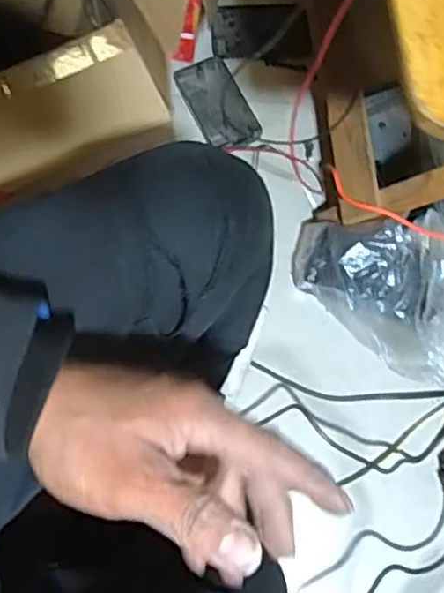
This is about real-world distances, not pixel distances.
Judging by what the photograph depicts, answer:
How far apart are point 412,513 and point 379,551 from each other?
0.059m

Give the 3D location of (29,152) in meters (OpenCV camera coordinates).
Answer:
(-0.189, -0.145, 0.593)

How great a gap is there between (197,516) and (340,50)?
77.5cm

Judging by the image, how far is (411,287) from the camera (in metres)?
0.798

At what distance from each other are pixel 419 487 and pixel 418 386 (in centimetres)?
11.8

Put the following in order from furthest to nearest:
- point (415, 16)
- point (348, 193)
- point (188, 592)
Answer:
point (348, 193)
point (188, 592)
point (415, 16)

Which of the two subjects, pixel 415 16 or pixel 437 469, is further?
pixel 437 469

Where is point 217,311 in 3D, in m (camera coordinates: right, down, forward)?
(-0.003, 0.005, 0.431)

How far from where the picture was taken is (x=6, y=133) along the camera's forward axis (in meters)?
0.586

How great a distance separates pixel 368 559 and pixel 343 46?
26.94 inches

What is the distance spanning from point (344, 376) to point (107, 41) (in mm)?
524

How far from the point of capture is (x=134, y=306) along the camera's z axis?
1.283 ft

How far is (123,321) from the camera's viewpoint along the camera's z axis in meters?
0.393

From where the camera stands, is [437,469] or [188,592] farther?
[437,469]

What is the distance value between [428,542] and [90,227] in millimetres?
622

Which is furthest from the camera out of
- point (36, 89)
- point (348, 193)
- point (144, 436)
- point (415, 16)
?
point (348, 193)

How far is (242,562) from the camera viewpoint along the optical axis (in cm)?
30.6

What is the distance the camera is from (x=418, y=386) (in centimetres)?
86.1

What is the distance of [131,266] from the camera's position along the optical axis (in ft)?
1.267

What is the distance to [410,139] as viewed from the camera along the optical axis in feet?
2.841

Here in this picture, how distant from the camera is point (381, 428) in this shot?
849 mm

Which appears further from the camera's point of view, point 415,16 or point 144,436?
point 415,16

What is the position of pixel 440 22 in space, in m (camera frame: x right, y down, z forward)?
(0.134, -0.168, 0.349)
